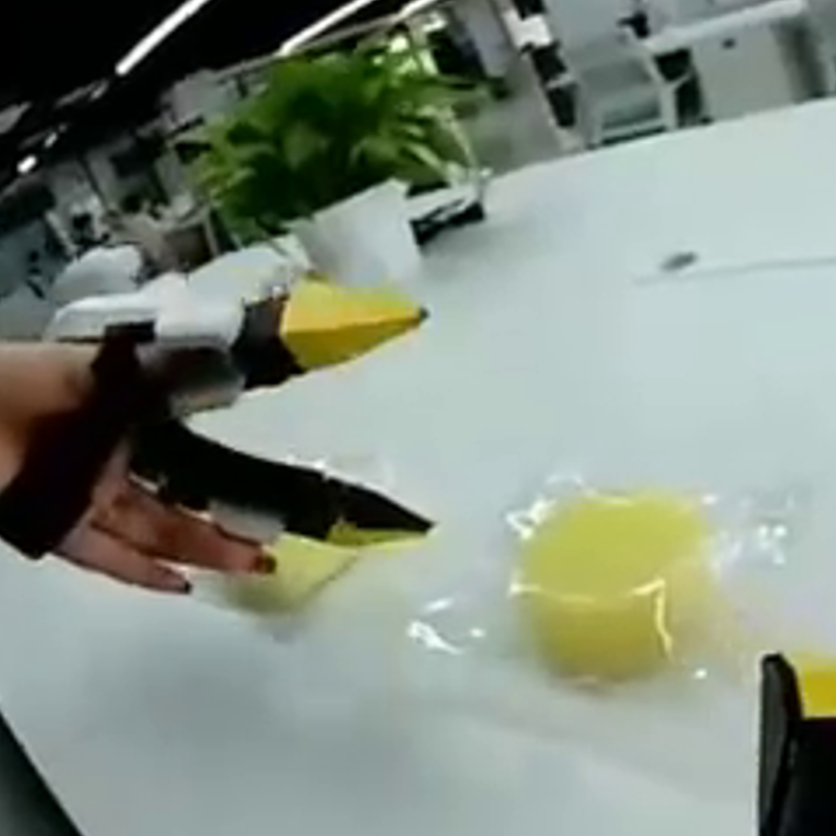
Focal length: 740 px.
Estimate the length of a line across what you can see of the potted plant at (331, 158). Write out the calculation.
Real span ≈ 27.3 cm
Opposite edges: (296, 236), (384, 42)
Span in pixels = √((384 − 296)² + (236 − 42)²) = 213 px
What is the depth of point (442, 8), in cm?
507.2
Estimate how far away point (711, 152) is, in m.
0.898
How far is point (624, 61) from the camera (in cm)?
325.5
